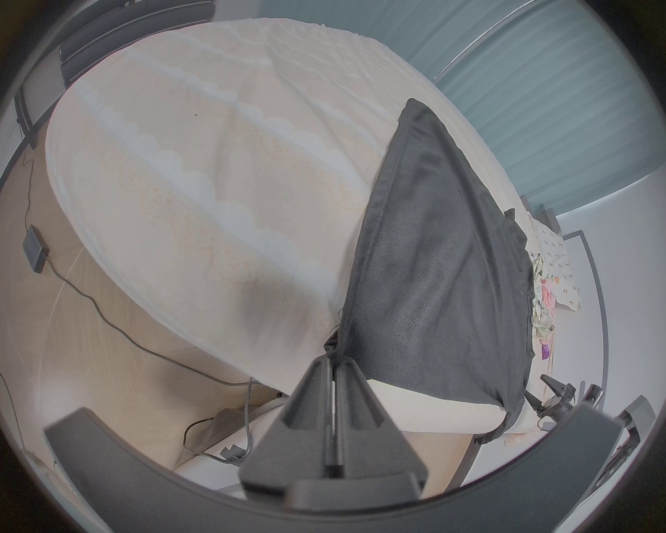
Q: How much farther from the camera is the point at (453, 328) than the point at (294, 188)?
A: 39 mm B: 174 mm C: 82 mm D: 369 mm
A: A: 39 mm
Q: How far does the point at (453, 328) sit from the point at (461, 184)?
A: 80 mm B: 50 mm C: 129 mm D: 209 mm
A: D: 209 mm
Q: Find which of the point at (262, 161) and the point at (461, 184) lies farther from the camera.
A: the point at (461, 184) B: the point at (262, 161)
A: A: the point at (461, 184)
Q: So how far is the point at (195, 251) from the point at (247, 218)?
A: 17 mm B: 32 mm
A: B: 32 mm
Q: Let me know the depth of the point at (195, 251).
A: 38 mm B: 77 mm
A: B: 77 mm
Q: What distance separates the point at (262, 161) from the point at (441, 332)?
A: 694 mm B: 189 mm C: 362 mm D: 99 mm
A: B: 189 mm
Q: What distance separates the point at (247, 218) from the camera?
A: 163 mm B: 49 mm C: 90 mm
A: C: 90 mm
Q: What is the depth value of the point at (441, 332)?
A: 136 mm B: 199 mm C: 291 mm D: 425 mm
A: A: 136 mm
